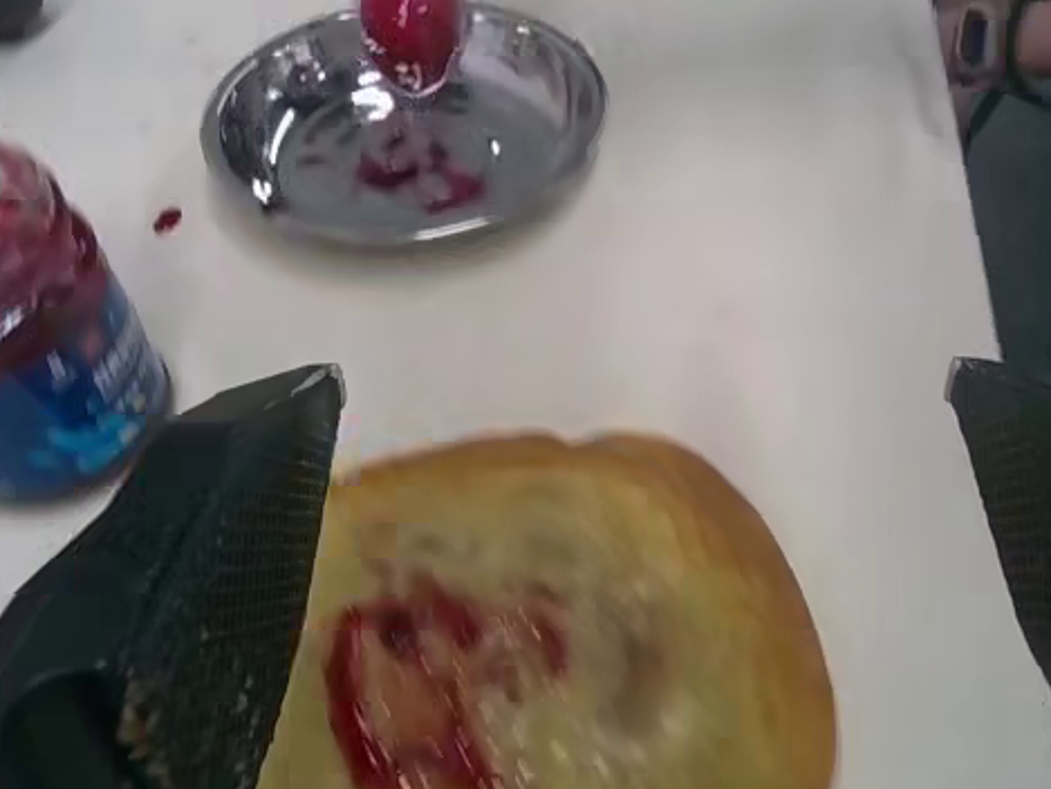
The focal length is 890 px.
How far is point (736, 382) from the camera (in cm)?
25.7
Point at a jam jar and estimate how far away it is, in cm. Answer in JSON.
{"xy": [5, 346], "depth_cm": 19.3}
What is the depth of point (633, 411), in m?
0.25
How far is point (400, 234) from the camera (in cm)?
27.7
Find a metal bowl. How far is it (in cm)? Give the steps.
Position in the image: (330, 151)
Endpoints: (202, 138), (600, 118)
Apparent span = sqrt((600 - 202)^2 + (138 - 118)^2) = 399 px
Real span ≈ 13.6 cm
Distance from the camera = focal length * real span / apparent span = 890 * 13.6 / 399 = 30.3 cm
